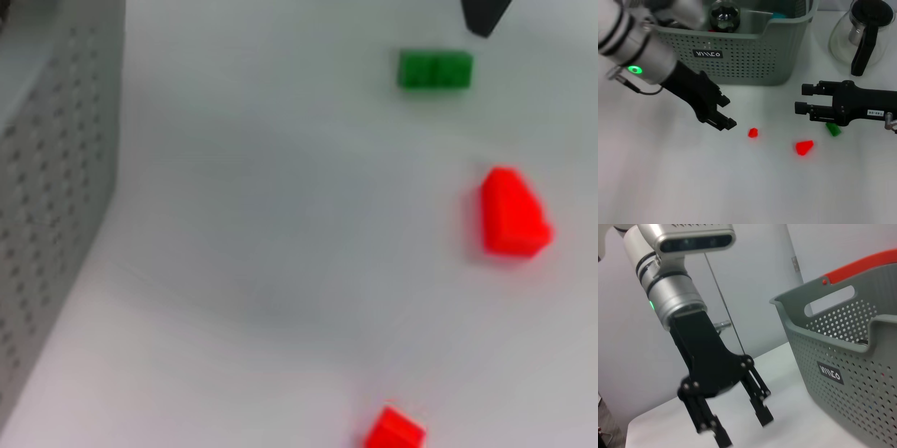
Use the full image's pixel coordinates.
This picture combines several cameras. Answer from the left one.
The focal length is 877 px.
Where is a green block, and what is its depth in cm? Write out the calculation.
Location: (434, 68)
Edge pixels: (398, 70), (471, 70)
Span in pixels = 471 - 398 = 73 px
Real span ≈ 3.3 cm
Depth = focal length * real span / span in pixels = 877 * 3.3 / 73 = 39.6 cm
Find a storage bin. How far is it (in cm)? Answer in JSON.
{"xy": [2, 130], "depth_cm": 16.4}
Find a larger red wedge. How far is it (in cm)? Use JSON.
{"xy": [511, 211], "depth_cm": 34.0}
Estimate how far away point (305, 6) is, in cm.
40.2
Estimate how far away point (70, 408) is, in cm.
28.5
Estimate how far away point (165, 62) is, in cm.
37.0
